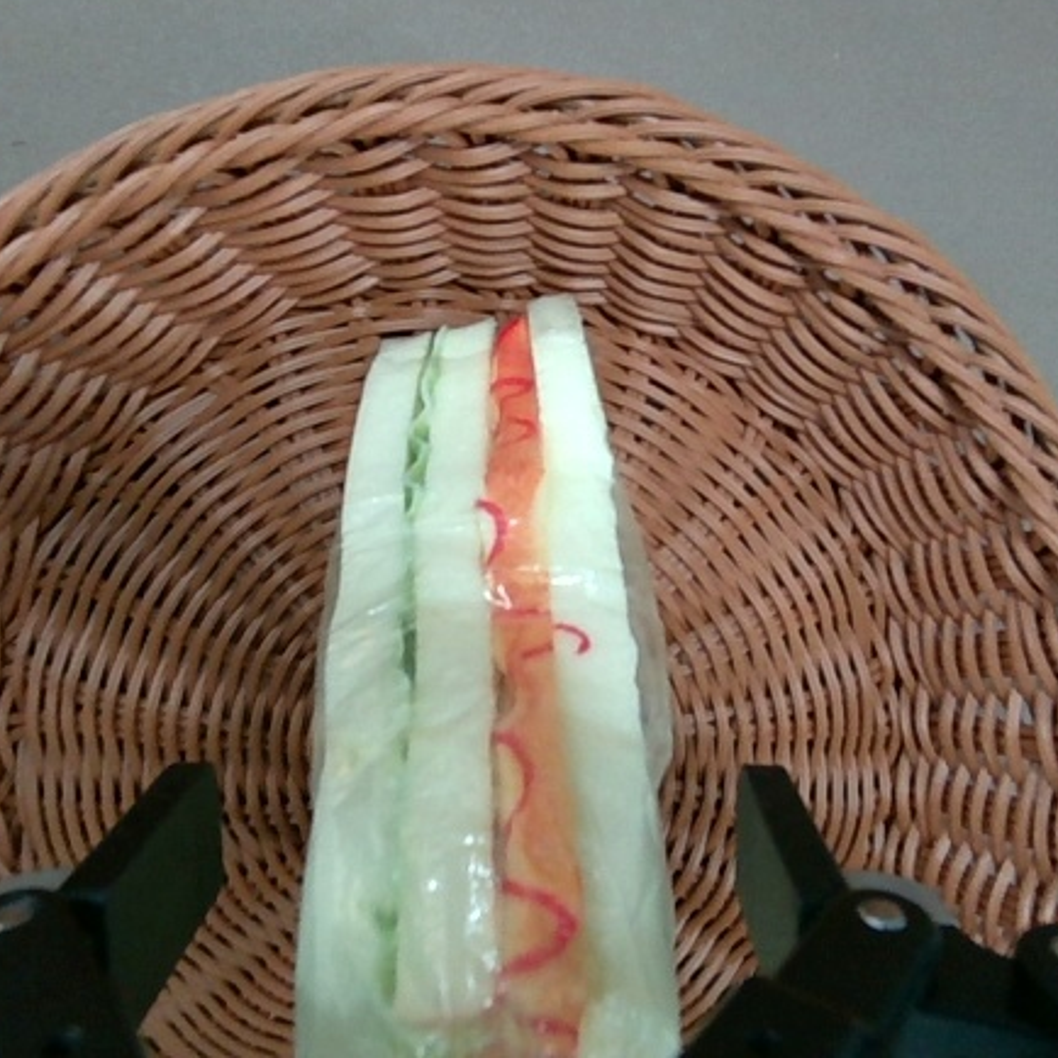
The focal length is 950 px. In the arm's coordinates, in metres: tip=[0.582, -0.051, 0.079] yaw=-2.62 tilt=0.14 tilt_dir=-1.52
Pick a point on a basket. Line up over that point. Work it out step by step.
Basket: at (59, 500)
Going straight down, the gripper lands at: (485, 788)
Gap right in the image: about -0.099 m
Gap up in the image: about 0.049 m
Image right, in the arm's axes = (cos(yaw), sin(yaw)) = (cos(-2.62), sin(-2.62)) = (-0.867, -0.498)
Image up, in the arm's axes = (-sin(yaw), cos(yaw)) = (0.498, -0.867)
Move = gap right * image right + gap up * image up = -0.099 * (-0.867, -0.498) + 0.049 * (0.498, -0.867) = (0.110, 0.007) m
Target = tip + move = (0.582, -0.051) + (0.110, 0.007) = (0.692, -0.044) m
Distance to move = sqrt(0.110^2 + 0.007^2) = 0.110 m
Lined up already (within 0.02 m)? 0.110 >= 0.02, so no
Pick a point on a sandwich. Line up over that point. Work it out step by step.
Sandwich: at (491, 705)
Going straight down, the gripper lands at: (485, 788)
Gap right in the image: about 0.001 m
Gap up in the image: about 0.021 m
Image right, in the arm's axes = (cos(yaw), sin(yaw)) = (cos(-2.62), sin(-2.62)) = (-0.867, -0.498)
Image up, in the arm's axes = (-sin(yaw), cos(yaw)) = (0.498, -0.867)
Move = gap right * image right + gap up * image up = 0.001 * (-0.867, -0.498) + 0.021 * (0.498, -0.867) = (0.010, -0.019) m
Target = tip + move = (0.582, -0.051) + (0.010, -0.019) = (0.592, -0.070) m
Distance to move = sqrt(0.010^2 + (-0.019)^2) = 0.021 m
Lined up already (within 0.02 m)? 0.021 >= 0.02, so no
